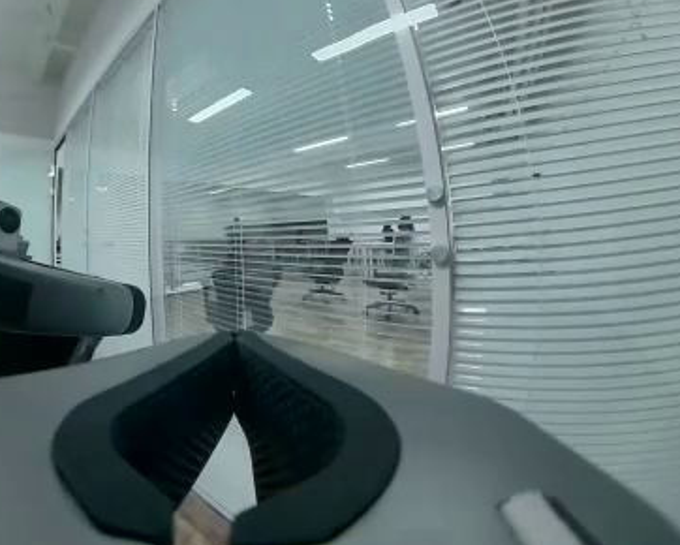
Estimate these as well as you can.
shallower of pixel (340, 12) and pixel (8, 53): pixel (340, 12)
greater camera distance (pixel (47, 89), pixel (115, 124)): pixel (47, 89)
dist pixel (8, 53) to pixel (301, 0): 3695 mm
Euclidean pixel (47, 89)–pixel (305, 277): 4171 mm
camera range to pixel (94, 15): 1208 mm
